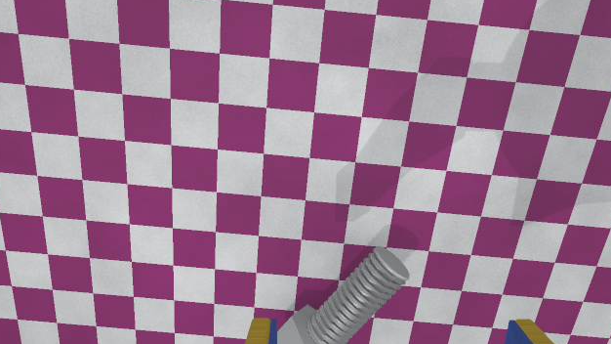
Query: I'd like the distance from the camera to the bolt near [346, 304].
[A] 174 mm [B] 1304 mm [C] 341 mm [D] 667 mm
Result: A
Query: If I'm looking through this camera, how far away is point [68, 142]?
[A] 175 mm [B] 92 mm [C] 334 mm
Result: A
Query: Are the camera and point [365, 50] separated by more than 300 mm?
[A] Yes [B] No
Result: B
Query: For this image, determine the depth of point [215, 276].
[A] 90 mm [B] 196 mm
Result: B
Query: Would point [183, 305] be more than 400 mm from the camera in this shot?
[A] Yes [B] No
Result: B
